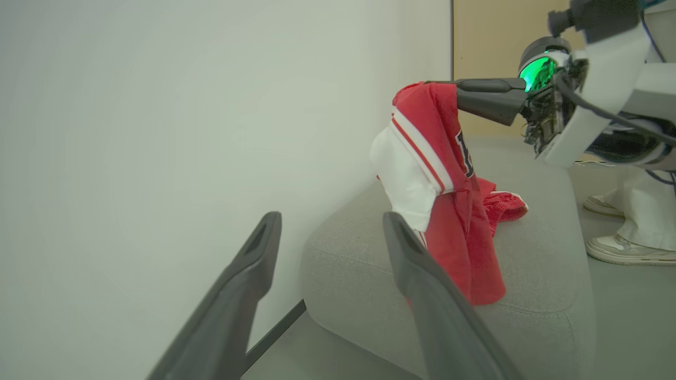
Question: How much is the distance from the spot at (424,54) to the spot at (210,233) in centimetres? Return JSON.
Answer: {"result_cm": 127.2}

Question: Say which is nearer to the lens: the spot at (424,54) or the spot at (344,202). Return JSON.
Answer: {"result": "spot at (344,202)"}

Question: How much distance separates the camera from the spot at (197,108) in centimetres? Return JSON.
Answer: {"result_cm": 48.4}

